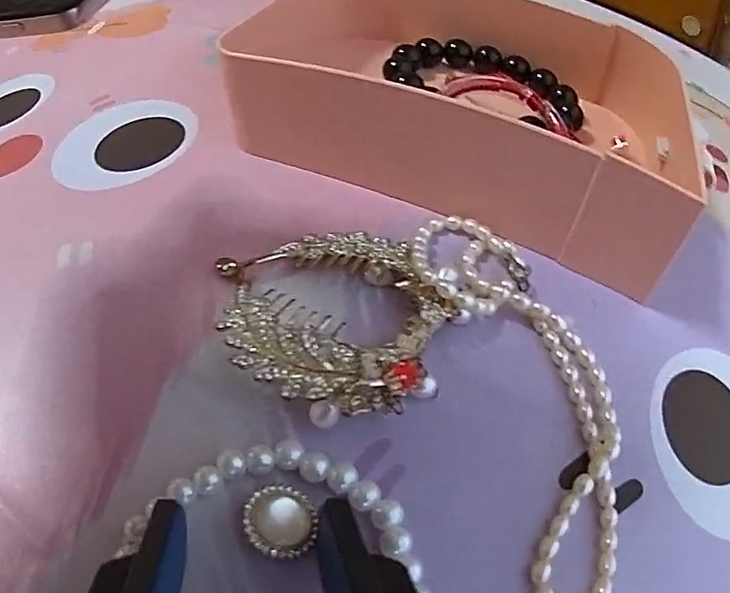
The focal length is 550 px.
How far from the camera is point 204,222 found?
187 millimetres

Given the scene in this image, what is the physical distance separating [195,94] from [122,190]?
0.245ft

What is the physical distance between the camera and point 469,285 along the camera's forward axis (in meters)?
0.172

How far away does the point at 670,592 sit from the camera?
0.117 meters

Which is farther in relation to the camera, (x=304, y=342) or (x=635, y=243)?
(x=635, y=243)

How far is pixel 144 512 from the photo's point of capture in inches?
4.80

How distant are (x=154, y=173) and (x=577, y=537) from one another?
19.8 cm

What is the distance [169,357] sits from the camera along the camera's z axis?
0.151 m

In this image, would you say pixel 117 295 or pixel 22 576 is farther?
pixel 117 295

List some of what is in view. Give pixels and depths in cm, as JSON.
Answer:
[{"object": "pink box", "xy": [588, 188], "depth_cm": 15.8}]

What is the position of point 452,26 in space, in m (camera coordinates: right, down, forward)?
(0.052, -0.142, 0.258)

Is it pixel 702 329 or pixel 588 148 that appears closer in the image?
pixel 588 148

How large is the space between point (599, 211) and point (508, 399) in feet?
0.221

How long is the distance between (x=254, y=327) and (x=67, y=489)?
0.069 m

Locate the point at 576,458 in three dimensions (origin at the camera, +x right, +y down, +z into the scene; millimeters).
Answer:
(62, 43, 140)

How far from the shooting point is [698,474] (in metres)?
0.139

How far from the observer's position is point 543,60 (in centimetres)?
25.1

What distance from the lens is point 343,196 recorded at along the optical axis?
197 mm
